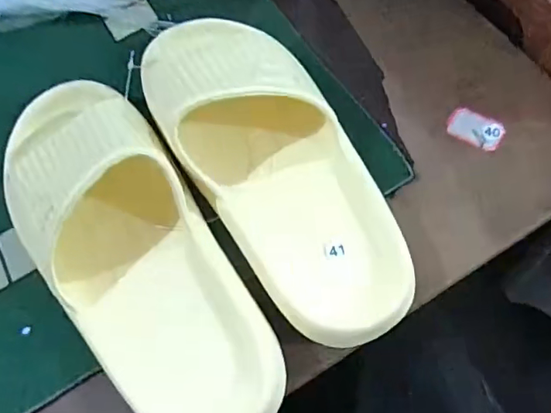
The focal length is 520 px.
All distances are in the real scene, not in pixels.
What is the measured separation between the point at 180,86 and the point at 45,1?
19.9cm

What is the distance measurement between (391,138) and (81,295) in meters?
0.219

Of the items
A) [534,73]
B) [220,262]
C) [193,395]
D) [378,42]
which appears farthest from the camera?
[378,42]

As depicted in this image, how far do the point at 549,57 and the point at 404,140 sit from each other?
0.397ft

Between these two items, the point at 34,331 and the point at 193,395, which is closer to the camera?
the point at 193,395

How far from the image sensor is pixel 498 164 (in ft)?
1.110

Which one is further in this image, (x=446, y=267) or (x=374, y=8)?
(x=374, y=8)

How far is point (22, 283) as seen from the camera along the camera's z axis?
358mm

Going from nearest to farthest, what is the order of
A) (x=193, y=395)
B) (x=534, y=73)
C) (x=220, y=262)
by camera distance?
1. (x=193, y=395)
2. (x=220, y=262)
3. (x=534, y=73)

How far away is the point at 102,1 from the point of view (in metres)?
0.448

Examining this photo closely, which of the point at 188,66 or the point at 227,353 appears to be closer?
the point at 227,353

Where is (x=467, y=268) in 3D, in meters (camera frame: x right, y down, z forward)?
(0.118, 0.038, 0.309)

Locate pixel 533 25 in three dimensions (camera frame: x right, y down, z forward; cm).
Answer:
(18.2, -12.8, 35.9)

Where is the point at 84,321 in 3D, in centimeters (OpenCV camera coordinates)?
(-11.0, 6.7, 30.7)

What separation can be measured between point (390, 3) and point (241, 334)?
11.46 inches

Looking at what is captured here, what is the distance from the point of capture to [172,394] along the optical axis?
0.282 meters

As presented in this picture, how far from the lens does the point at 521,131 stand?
0.346 metres

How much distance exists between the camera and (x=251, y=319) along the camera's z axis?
29.5 cm

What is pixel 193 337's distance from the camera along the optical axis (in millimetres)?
295

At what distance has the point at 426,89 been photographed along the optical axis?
36.9 centimetres

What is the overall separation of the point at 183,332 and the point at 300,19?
26.1 cm

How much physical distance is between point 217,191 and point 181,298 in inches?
2.67

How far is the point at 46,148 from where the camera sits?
13.13 inches
